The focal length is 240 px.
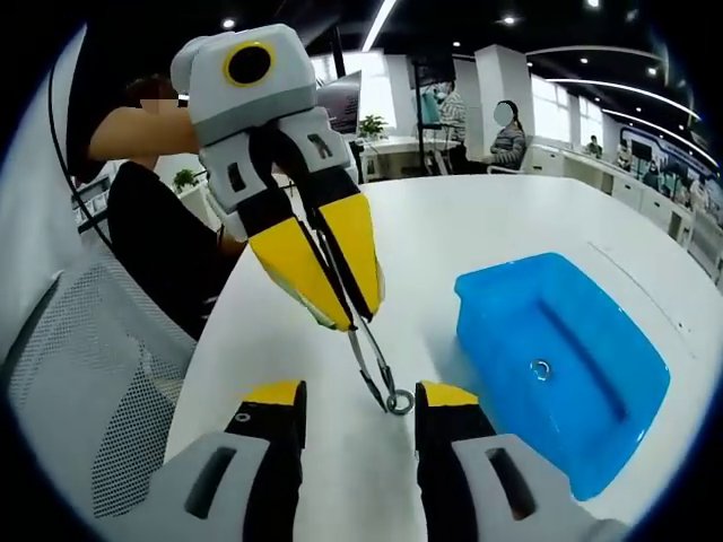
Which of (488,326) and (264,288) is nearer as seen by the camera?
(488,326)

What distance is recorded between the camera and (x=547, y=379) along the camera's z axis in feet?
0.406

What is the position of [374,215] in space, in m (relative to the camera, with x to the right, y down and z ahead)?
(0.021, -0.108, 0.417)

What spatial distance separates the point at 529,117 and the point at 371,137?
290.4 cm

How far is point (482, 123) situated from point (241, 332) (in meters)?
4.740

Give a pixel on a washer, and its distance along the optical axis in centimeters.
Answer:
(400, 401), 14.2 centimeters

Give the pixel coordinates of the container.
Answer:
(586, 396)

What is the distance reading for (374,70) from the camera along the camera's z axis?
9.753ft

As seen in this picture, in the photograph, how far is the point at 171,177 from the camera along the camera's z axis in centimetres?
262.5

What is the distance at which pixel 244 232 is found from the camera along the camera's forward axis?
0.093 meters

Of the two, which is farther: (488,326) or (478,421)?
(488,326)

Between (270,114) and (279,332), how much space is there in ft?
0.589

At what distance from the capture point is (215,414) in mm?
136

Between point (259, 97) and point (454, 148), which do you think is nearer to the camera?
point (259, 97)

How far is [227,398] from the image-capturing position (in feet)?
0.492

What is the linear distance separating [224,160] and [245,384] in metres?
0.163

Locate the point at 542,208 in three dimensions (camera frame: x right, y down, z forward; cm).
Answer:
(38.3, -14.3, 38.7)

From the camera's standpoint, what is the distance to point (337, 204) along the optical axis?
0.093 meters

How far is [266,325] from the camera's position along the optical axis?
0.712 ft
